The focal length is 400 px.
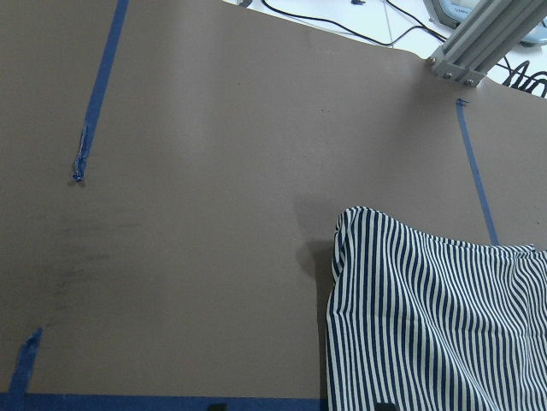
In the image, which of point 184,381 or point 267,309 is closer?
point 184,381

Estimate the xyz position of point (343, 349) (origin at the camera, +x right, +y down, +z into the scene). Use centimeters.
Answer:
(5.3, 10.9, 30.6)

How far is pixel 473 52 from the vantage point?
1.539 ft

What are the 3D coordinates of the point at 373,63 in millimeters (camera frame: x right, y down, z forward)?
(119, -173, 479)

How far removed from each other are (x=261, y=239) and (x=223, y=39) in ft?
0.734

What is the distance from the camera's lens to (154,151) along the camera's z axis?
13.07 inches

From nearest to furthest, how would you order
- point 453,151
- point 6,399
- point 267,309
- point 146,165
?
point 6,399 < point 267,309 < point 146,165 < point 453,151

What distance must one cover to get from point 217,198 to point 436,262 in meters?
0.208

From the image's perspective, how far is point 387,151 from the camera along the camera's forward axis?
42.0 centimetres

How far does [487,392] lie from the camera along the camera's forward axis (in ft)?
1.075

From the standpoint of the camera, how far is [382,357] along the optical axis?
31.2 cm

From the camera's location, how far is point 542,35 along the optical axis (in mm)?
823

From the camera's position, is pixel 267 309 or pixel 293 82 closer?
pixel 267 309

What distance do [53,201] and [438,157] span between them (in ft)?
1.246

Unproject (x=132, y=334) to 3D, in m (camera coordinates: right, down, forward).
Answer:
(-0.095, 0.084, 0.265)

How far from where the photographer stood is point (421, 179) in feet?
1.373

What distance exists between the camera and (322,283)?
13.03 inches

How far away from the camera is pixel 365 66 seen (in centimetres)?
47.2

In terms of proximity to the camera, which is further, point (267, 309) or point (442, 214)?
point (442, 214)

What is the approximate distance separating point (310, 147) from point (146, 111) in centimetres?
15.5

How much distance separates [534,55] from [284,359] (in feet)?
2.894

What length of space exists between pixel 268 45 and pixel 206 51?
7.3 centimetres

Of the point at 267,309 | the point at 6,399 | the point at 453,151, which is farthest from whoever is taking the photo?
the point at 453,151
